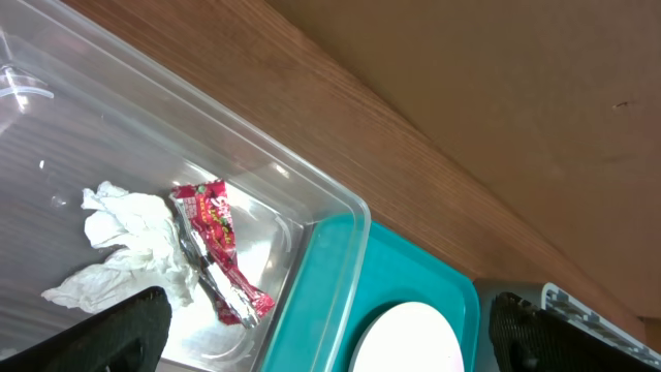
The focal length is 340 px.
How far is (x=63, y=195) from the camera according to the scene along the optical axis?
10.27 inches

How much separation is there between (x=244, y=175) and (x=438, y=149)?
34.4 centimetres

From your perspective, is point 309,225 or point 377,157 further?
point 377,157

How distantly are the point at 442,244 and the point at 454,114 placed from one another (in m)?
0.19

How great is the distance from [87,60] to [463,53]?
36.9 cm

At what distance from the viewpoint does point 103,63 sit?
9.39 inches

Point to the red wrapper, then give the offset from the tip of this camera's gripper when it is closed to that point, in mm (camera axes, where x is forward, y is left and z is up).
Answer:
(216, 244), offset (188, 96, -15)

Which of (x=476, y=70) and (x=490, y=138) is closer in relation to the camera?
(x=476, y=70)

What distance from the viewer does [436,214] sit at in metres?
0.51

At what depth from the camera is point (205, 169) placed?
0.32m

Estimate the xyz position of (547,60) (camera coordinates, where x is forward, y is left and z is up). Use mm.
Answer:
(360, -235, 137)

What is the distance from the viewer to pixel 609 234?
1.914 ft

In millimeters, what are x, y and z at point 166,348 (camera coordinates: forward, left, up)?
(276, 137, -134)

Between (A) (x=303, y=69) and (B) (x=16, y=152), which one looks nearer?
(B) (x=16, y=152)

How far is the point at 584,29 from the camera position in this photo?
0.32m

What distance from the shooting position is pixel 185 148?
311 millimetres

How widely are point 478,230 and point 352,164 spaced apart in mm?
271

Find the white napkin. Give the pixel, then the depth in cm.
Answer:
(129, 244), 26.7 cm

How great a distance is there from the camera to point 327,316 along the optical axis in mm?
266
